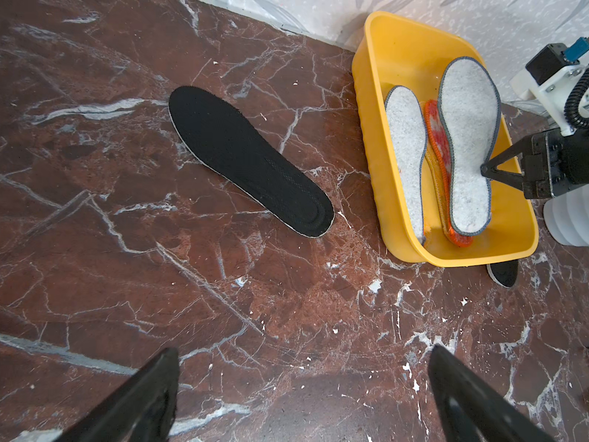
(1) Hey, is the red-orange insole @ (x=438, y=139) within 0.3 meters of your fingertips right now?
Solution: no
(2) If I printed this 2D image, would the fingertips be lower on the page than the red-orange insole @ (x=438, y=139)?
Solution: yes
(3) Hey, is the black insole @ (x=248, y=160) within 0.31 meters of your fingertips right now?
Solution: yes
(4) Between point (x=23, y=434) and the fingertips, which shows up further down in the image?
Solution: point (x=23, y=434)
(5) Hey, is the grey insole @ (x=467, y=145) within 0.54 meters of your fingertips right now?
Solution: yes
